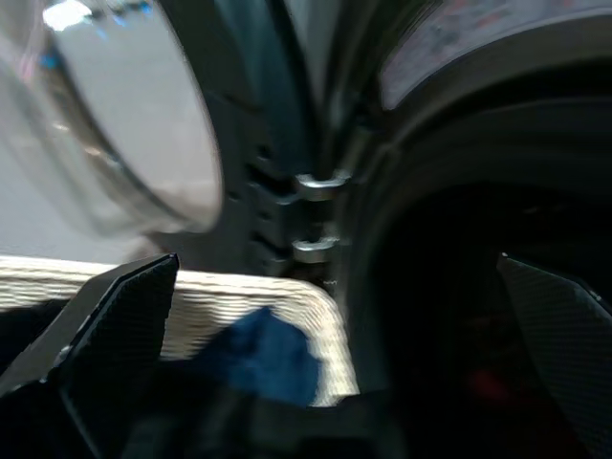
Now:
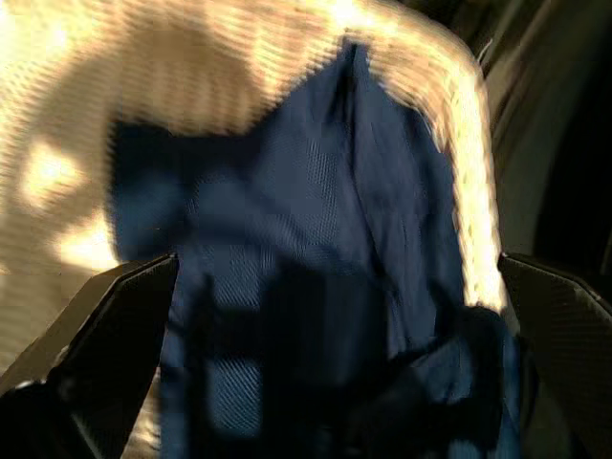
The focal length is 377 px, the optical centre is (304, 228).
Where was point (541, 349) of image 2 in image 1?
on the gripper
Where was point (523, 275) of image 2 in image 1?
on the gripper
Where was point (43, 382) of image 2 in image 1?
on the gripper
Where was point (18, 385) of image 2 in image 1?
on the gripper
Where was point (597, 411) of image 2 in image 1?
on the gripper
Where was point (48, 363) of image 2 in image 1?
on the gripper
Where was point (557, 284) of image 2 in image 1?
on the gripper
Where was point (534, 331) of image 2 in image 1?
on the gripper
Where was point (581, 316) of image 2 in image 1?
on the gripper
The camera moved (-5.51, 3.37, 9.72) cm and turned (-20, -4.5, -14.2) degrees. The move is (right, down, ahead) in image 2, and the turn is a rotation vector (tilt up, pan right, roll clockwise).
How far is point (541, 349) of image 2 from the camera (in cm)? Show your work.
Same point in image 1: it moves with the camera, so can't triangulate
Depth ≈ 9.1 cm
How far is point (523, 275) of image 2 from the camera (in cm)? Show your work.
Same point in image 1: it moves with the camera, so can't triangulate
Depth ≈ 9.4 cm
